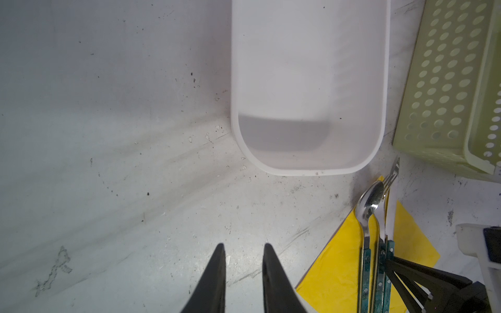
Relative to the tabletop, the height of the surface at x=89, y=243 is 0 millimetres.
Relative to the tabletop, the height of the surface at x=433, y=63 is 35 millimetres.
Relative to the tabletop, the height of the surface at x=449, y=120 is 64 millimetres.
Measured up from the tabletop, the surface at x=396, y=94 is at 0 millimetres.
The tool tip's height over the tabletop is 119 millimetres.
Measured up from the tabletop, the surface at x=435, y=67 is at 38 millimetres.
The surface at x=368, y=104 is 54 millimetres above the tabletop.
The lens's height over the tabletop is 208 millimetres.
